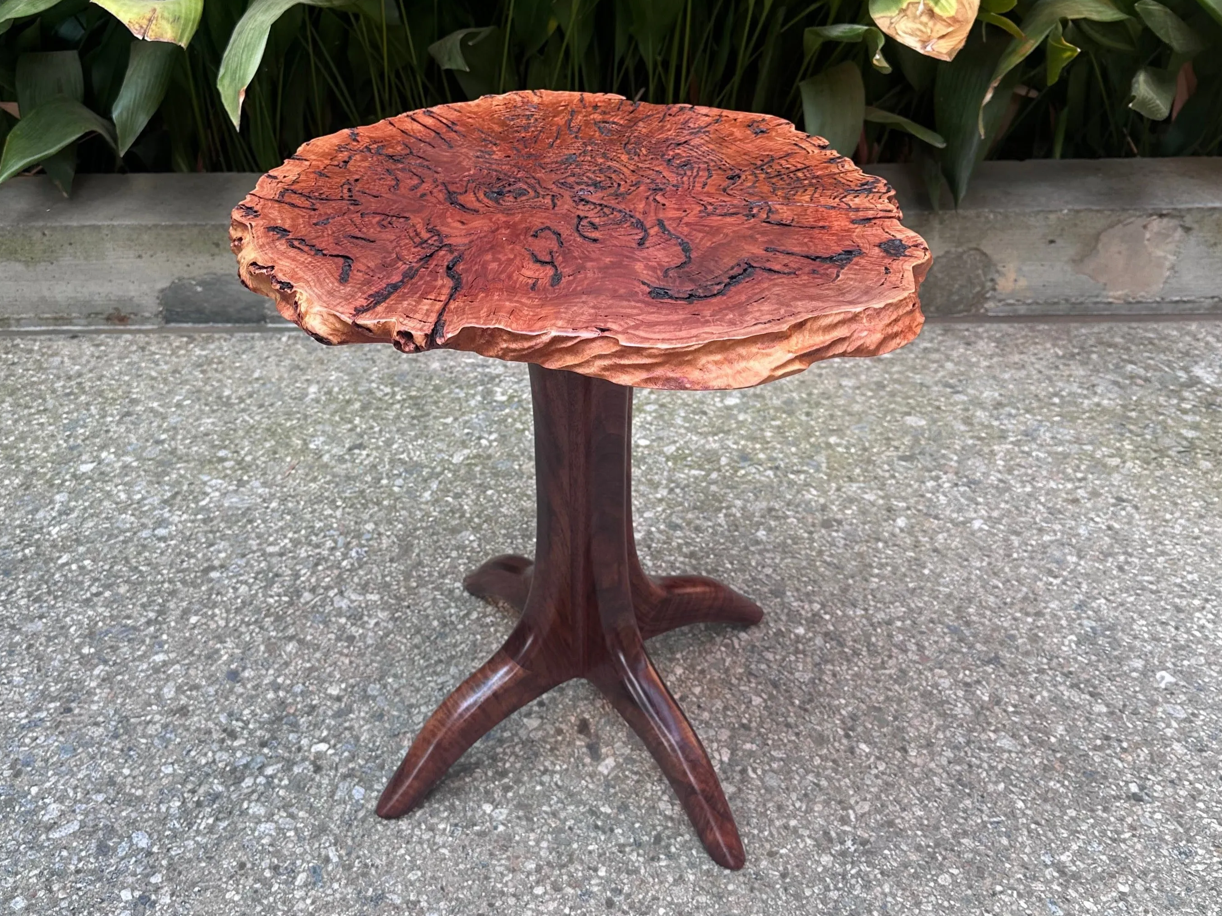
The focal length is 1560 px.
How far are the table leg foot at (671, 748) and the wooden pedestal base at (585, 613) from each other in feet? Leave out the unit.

0.4

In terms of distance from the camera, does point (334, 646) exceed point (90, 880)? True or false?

true

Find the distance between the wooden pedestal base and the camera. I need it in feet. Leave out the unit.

4.3

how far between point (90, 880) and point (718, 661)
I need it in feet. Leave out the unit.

1.8

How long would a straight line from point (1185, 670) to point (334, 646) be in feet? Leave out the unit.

2.5

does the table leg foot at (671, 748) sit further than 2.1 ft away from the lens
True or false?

true

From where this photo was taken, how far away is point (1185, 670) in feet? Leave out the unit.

4.6

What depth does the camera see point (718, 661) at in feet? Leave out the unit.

4.7

